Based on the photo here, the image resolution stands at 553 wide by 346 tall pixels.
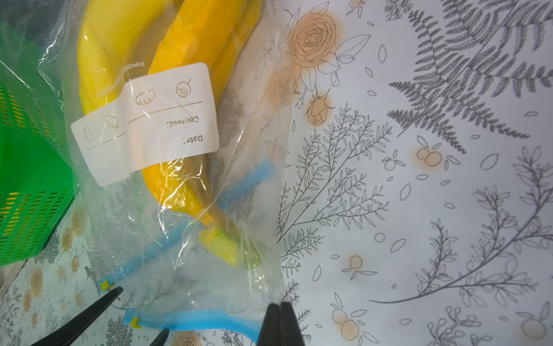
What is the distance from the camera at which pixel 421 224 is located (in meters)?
0.140

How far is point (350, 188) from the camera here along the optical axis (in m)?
0.162

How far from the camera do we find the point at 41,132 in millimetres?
273

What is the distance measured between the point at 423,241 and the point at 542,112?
88mm

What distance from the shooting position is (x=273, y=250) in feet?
0.590

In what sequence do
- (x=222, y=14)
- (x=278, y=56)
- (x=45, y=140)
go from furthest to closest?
(x=45, y=140) > (x=278, y=56) > (x=222, y=14)

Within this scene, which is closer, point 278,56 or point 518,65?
point 518,65

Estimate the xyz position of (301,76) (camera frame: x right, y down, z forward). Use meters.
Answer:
(0.021, -0.072, 0.189)

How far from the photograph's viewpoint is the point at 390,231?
0.481ft

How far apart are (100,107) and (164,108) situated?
0.195 feet

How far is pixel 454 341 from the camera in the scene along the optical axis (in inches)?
4.94

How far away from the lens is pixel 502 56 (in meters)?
0.135

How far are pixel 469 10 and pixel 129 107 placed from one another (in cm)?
22.8

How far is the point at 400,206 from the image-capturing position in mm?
146

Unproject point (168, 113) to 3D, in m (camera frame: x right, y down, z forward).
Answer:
(-0.074, -0.038, 0.158)

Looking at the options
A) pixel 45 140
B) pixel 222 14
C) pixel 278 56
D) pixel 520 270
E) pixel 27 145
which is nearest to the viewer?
pixel 520 270

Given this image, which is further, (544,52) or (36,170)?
(36,170)

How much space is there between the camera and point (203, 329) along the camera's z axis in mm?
199

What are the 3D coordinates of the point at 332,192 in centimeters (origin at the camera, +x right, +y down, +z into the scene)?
(4.1, 1.4, 16.6)

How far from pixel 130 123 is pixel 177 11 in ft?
0.263

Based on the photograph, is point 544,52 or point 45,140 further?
point 45,140

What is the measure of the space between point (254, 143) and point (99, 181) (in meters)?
0.130

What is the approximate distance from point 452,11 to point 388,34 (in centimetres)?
3.7
